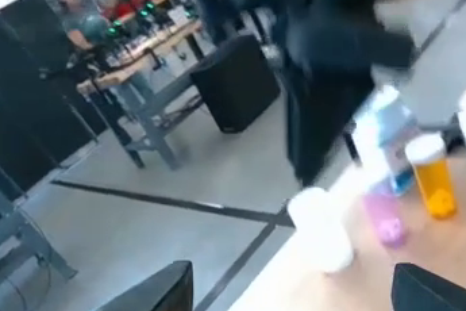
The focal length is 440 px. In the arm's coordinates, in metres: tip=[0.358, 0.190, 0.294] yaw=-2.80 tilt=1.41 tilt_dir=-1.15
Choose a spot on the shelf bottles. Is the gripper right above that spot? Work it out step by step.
Shelf bottles: pixel (384, 218)
Spot straight below the gripper: below the image
Offset right in the image ≈ 0.028 m
Offset up in the image ≈ 0.219 m
Image right, in the arm's axes = (cos(yaw), sin(yaw)) = (cos(-2.80), sin(-2.80)) = (-0.942, -0.335)
Image up, in the arm's axes = (-sin(yaw), cos(yaw)) = (0.335, -0.942)
Move = offset right × image right + offset up × image up = 0.028 × (-0.942, -0.335) + 0.219 × (0.335, -0.942) = (0.047, -0.216) m
New position = tip + move = (0.358, 0.190) + (0.047, -0.216) = (0.405, -0.026) m
Length of the move = √(0.047² + (-0.216)²) = 0.221 m
Lined up (within 0.02 m)? 0.221 ≥ 0.02, so no
